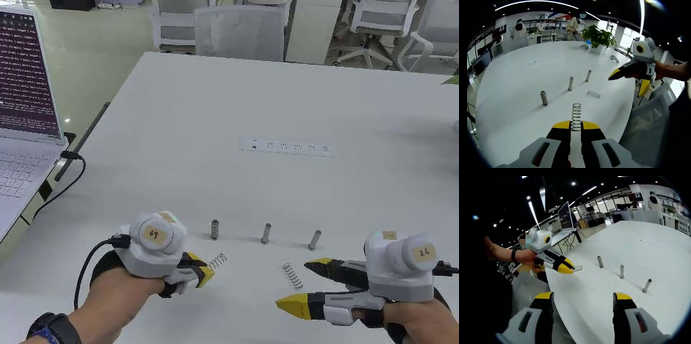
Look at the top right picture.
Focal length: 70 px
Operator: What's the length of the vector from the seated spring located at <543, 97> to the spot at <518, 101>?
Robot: Around 4.6in, point to point.
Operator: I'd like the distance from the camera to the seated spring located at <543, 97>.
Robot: 7.4in.
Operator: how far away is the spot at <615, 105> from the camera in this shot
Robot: It's roughly 10.5in from the lens.
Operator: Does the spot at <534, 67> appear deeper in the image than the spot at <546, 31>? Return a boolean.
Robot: false
